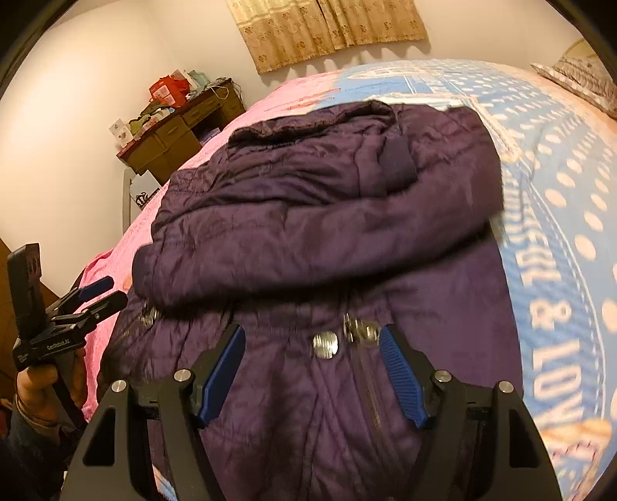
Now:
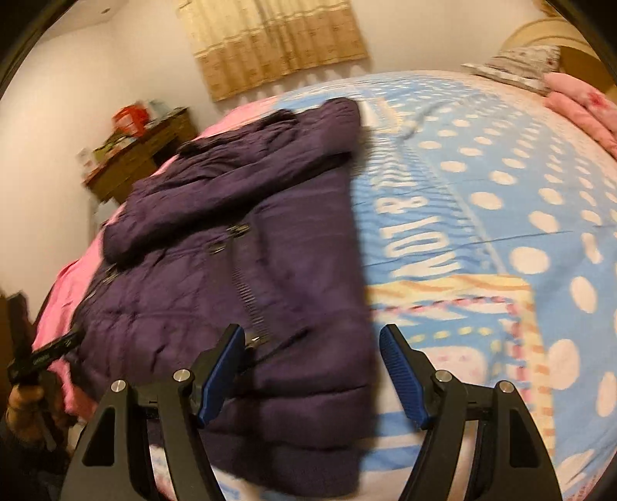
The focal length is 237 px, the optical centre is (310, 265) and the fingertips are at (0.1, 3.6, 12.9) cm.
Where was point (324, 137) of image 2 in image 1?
[477, 185]
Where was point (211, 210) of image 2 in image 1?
[315, 284]
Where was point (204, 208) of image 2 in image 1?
[303, 280]
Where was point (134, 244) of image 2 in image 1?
[183, 301]
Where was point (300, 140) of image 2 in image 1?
[440, 179]
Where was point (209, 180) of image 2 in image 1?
[290, 206]
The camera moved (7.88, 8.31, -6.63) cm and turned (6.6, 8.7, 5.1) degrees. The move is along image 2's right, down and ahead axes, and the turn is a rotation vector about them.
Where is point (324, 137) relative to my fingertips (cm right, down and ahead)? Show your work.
Match in image 1: (477, 185)
Lens distortion: too large to triangulate
Estimated depth: about 22.2 cm
Right of the camera: about 1.4 cm
Down from the camera: about -13.4 cm
Offset = (right, down, depth) - fingertips = (1.4, -13.4, 22.2) - (0.1, 3.6, 12.9) = (1.3, -17.0, 9.3) cm
Between the fingers? no
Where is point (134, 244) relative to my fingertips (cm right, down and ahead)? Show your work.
Match in image 1: (183, 301)
Lens distortion: too large to triangulate
Estimated depth: about 22.3 cm
Right of the camera: about -20.9 cm
Down from the camera: about -2.5 cm
Offset = (right, down, depth) - fingertips = (-20.9, -2.5, 22.3) - (0.1, 3.6, 12.9) = (-21.0, -6.1, 9.4) cm
Between the fingers? no
